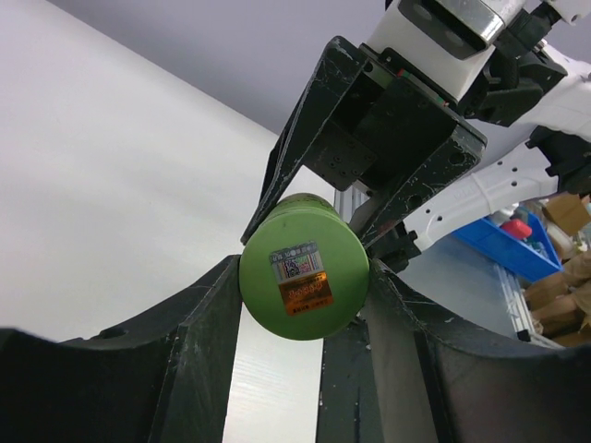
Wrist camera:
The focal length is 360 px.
Point column 113, row 208 is less than 22 centimetres from camera, true? Return a boolean.
false
Estimate depth: point column 512, row 48. [cm] Round it.
15 centimetres
Seen from the camera, which is farther off, point column 407, row 366 or point column 445, row 54?
point column 445, row 54
I'd like to know which is nearer the camera: point column 81, row 253 or point column 302, row 144.
point column 302, row 144
How far from point column 302, row 144 is point column 445, row 54, in cm? Round it.
8 centimetres
